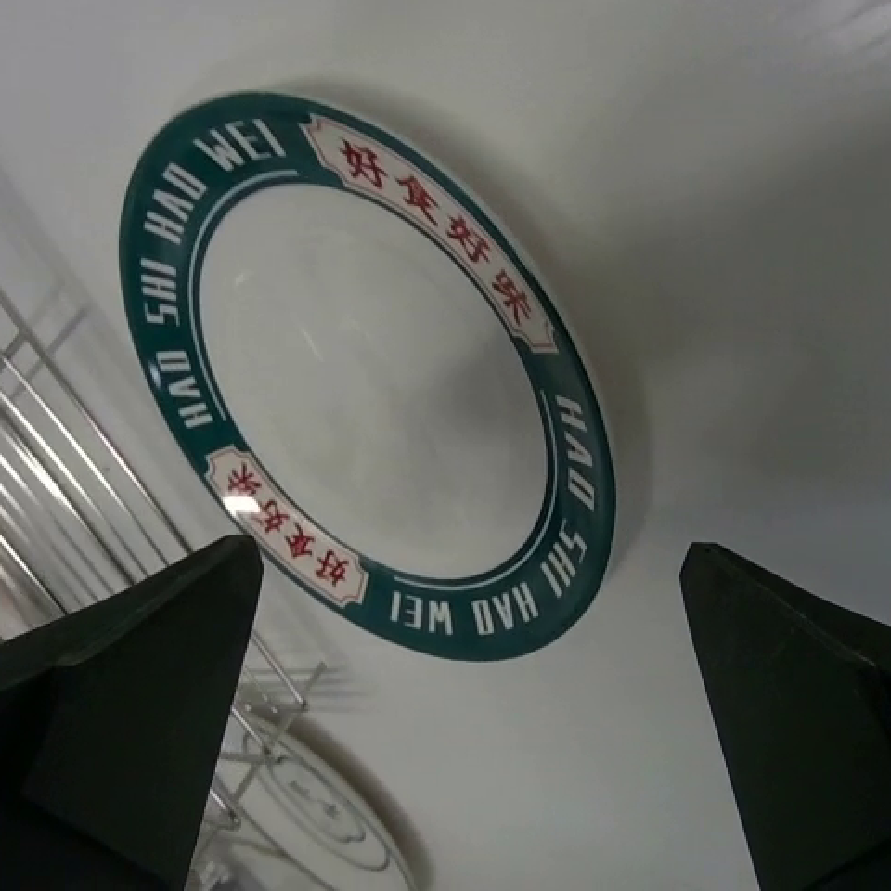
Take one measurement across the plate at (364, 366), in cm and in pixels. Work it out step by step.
Actual size ≈ 17.1 cm
Opposite edges: (167, 127), (572, 622)
Size in the image = √((572 − 167)² + (622 − 127)²) = 640 px
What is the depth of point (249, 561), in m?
0.150
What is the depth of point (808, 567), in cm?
17.2
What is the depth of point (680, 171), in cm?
14.2
